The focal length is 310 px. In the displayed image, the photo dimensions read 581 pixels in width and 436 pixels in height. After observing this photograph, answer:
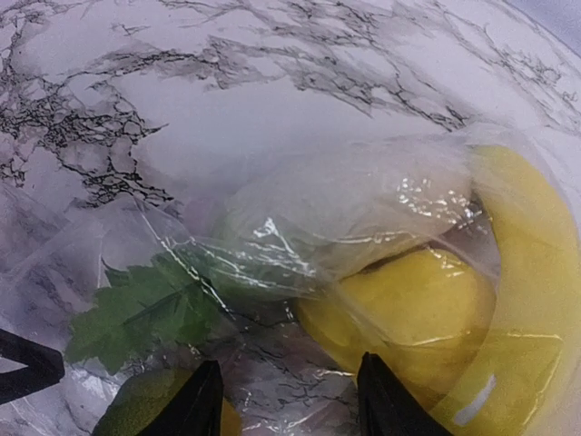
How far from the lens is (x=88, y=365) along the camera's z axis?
136 millimetres

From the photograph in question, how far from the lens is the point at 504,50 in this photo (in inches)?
7.66

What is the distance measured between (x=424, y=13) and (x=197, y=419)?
0.930 ft

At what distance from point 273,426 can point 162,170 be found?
0.486 ft

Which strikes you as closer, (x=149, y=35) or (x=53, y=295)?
(x=53, y=295)

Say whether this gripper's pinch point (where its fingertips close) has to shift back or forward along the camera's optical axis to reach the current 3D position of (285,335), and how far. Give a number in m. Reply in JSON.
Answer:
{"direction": "forward", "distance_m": 0.052}

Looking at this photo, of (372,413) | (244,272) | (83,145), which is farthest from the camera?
(83,145)

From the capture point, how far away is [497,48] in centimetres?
19.4

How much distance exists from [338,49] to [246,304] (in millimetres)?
164

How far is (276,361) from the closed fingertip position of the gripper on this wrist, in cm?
5.4

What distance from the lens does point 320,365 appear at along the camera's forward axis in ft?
0.470

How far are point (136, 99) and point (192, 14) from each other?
79mm

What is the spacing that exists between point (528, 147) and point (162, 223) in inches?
9.76

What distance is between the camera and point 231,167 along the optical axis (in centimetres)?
16.3

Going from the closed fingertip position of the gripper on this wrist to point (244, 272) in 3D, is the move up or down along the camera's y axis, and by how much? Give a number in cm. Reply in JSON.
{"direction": "up", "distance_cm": 2.6}

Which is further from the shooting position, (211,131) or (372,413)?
(211,131)

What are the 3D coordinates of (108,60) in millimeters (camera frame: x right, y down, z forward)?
(-122, -108, 177)

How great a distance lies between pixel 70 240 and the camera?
15.1 centimetres

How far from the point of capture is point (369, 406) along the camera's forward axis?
8.0 cm

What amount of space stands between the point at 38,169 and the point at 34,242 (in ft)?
0.158

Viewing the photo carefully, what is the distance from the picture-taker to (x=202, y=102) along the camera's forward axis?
171mm

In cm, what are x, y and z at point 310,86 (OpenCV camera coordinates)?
(1.6, -7.6, 17.5)

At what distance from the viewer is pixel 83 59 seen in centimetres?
17.7

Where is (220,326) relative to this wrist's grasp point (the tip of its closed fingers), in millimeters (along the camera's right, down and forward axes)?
(-34, 3, 52)

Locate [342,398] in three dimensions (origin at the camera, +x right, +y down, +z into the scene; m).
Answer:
(0.030, 0.093, 0.140)

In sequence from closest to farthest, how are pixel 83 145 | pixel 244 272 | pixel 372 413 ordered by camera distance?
pixel 372 413
pixel 244 272
pixel 83 145
